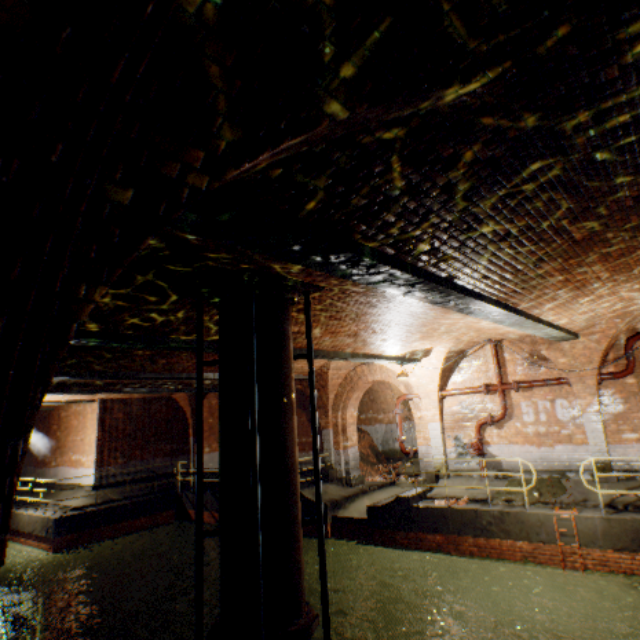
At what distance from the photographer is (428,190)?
361 cm

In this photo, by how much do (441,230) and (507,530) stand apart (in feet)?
33.8

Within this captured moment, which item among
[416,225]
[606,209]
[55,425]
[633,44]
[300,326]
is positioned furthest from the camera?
[55,425]

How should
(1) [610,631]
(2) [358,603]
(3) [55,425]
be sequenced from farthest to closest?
1. (3) [55,425]
2. (2) [358,603]
3. (1) [610,631]

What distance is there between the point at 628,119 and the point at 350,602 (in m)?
15.9

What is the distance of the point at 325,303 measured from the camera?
7873 millimetres

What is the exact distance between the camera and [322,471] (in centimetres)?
1801

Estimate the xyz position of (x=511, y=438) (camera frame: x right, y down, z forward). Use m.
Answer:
(6.15, 3.73, 13.82)

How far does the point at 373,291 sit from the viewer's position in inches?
260

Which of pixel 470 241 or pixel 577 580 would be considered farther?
pixel 577 580

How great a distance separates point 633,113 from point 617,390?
11.5 meters

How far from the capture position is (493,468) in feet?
46.3

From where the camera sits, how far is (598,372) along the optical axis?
39.9 ft

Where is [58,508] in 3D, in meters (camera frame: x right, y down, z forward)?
(-10.64, 7.67, 19.56)

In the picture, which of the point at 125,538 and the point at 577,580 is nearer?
the point at 577,580

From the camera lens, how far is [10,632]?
1876cm

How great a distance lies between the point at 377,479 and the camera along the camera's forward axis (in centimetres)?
1942

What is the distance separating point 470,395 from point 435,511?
3.97m

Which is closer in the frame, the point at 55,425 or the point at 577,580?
the point at 577,580

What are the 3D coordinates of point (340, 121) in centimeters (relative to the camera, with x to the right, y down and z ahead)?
(13, -113, 244)

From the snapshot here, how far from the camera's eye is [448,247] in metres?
4.72

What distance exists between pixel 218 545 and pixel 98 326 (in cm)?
1512

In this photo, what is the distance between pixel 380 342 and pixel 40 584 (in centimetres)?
1620
